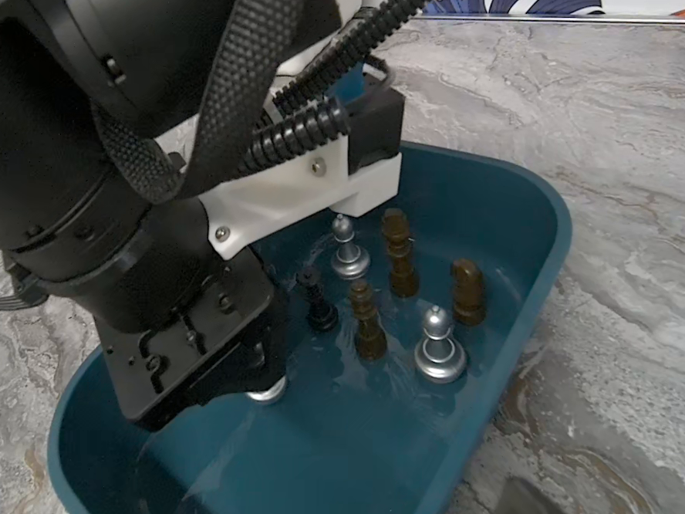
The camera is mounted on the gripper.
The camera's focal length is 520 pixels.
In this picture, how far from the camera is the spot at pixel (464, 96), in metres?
0.469 metres

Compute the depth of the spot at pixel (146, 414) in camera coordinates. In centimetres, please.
17.1 centimetres

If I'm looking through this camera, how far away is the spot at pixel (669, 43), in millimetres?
465 millimetres

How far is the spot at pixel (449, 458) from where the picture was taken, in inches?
7.5 inches

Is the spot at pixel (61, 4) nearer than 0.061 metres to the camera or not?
no

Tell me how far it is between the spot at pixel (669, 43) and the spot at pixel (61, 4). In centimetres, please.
50.1 centimetres

